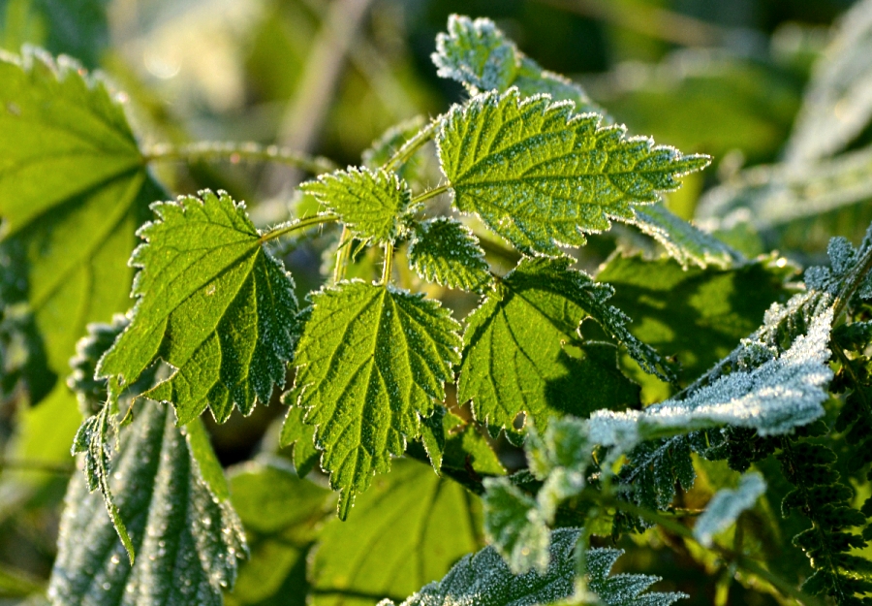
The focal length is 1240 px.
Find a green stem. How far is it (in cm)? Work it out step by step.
Location: (237, 155)
Opposite edges: (146, 149), (334, 165)
Span in the image = √((334 − 146)² + (165 − 149)²) = 189 px
Real span ≈ 3.5 cm
Depth = focal length × real span ÷ span in the image = 1240 × 3.5 ÷ 189 = 23.0 cm
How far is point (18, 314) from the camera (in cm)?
23.4
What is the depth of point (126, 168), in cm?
23.1
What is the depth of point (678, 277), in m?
0.200
